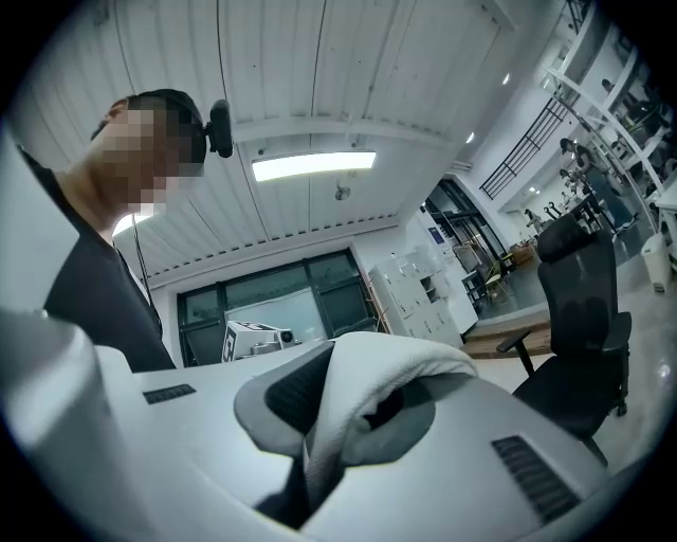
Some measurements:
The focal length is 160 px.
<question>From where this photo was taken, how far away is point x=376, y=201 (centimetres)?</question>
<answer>279cm.</answer>
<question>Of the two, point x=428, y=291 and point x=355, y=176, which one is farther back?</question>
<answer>Point x=428, y=291.</answer>
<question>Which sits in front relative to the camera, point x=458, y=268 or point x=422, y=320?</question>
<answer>Point x=422, y=320.</answer>
